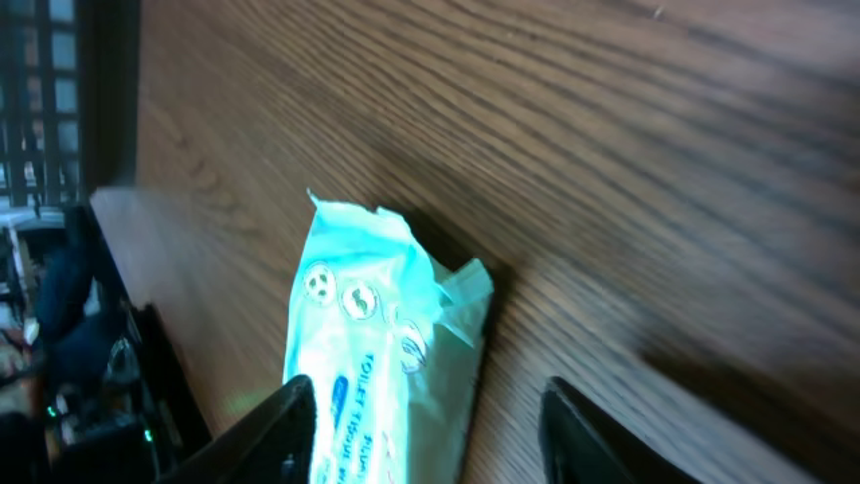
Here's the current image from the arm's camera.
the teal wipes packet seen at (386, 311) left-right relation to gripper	left
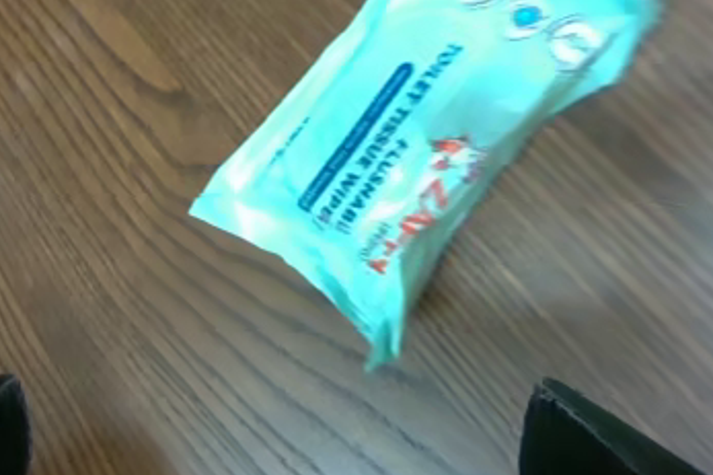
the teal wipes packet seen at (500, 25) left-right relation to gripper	right
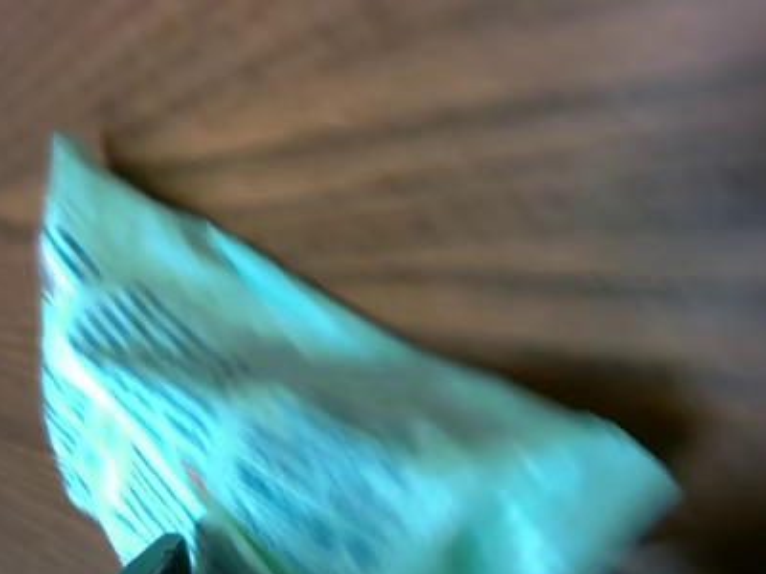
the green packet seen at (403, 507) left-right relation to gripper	right
